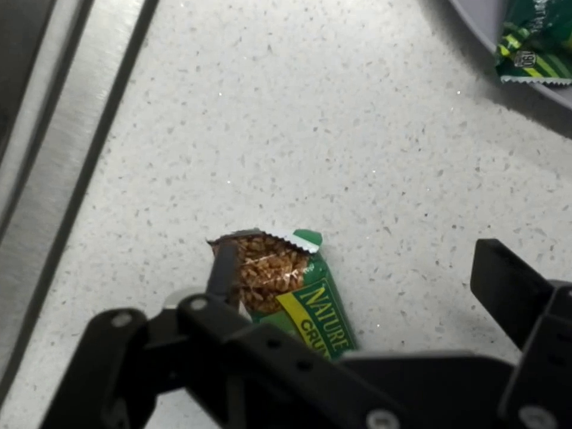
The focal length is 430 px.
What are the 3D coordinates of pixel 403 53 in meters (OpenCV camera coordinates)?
(0.055, -0.075, 0.205)

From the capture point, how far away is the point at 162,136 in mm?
215

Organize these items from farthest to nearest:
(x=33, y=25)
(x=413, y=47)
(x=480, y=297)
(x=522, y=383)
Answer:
(x=33, y=25) > (x=413, y=47) > (x=480, y=297) > (x=522, y=383)

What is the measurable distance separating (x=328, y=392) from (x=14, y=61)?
0.389 metres

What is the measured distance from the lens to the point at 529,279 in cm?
12.8

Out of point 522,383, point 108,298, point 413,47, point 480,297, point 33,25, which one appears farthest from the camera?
point 33,25

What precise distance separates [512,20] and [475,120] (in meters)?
0.045

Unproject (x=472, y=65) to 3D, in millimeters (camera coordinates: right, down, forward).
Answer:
(87, -70, 204)

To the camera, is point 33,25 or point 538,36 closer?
point 538,36

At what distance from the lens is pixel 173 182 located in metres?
0.217

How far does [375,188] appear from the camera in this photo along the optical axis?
213 millimetres

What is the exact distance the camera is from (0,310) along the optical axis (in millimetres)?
227

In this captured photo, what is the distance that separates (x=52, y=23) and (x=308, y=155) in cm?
14.4

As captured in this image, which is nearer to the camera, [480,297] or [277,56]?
[480,297]

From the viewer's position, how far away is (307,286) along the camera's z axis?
0.648 feet

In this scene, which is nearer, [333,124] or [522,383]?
[522,383]

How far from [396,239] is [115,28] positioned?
17.1 centimetres

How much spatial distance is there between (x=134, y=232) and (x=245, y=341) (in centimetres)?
14.7

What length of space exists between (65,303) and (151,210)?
0.227ft

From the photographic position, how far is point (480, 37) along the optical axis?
0.186m

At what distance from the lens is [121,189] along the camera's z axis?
219 millimetres

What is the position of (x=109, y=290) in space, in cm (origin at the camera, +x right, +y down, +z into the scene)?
(-9.2, 4.0, 22.5)

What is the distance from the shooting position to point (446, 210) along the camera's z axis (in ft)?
0.697
